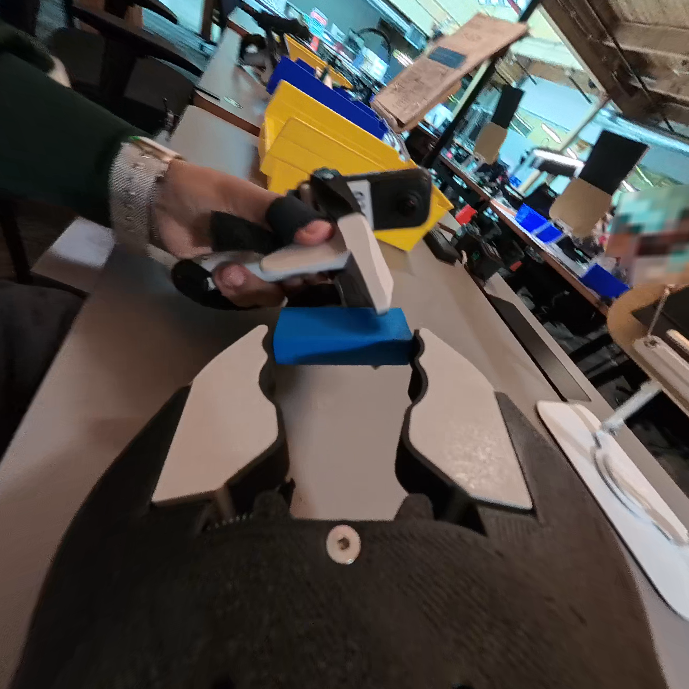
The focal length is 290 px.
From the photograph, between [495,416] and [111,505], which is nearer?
[111,505]

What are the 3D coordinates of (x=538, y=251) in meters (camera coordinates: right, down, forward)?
(1.150, -0.555, 1.717)

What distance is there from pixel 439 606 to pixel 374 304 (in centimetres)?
9.9

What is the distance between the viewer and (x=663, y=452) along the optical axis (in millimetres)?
2491

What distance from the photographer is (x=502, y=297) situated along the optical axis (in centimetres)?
65.3

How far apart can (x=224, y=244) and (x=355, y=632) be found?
17.7cm

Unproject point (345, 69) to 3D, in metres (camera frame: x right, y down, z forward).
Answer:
(0.005, -2.481, 2.608)

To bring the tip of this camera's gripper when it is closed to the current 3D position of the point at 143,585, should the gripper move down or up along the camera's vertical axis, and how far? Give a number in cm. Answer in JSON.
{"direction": "down", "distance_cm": 4.5}

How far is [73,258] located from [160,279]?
2.074ft

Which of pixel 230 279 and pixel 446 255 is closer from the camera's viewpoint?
pixel 230 279

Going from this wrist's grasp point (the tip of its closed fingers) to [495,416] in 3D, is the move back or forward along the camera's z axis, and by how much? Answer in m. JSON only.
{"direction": "back", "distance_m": 0.063}

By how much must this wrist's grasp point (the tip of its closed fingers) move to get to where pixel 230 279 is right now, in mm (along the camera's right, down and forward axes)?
(-66, -31, 23)

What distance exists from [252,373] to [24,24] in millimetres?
1104

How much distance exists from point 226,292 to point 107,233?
2.641 feet

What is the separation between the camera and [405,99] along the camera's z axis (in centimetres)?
101.5

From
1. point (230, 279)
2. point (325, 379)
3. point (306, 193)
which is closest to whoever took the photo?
point (230, 279)

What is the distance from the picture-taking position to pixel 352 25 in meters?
4.778

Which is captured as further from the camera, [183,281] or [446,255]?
[446,255]

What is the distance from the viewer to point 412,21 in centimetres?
477.9

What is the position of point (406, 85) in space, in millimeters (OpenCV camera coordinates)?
(225, -938, 1048)

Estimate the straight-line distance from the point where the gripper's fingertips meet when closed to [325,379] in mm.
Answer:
107

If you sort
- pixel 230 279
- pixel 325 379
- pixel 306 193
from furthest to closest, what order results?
pixel 325 379 → pixel 306 193 → pixel 230 279

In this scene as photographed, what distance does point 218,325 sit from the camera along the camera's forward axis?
0.746 feet

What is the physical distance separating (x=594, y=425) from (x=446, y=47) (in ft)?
4.267

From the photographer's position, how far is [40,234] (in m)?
0.959

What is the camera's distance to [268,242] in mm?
167

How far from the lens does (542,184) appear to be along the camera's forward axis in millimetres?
3084
